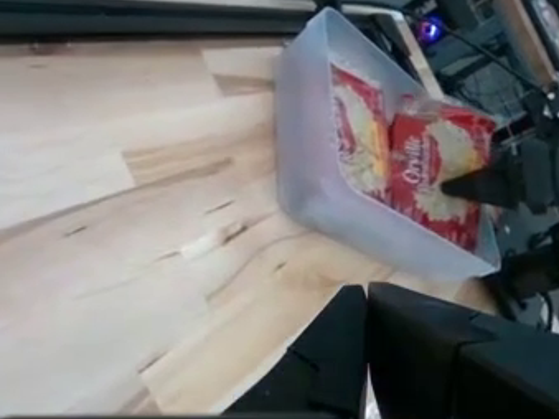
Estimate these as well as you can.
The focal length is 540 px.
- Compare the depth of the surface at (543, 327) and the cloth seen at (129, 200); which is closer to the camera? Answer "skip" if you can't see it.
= skip
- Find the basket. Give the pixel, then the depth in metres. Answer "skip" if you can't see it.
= (432, 162), 0.515m
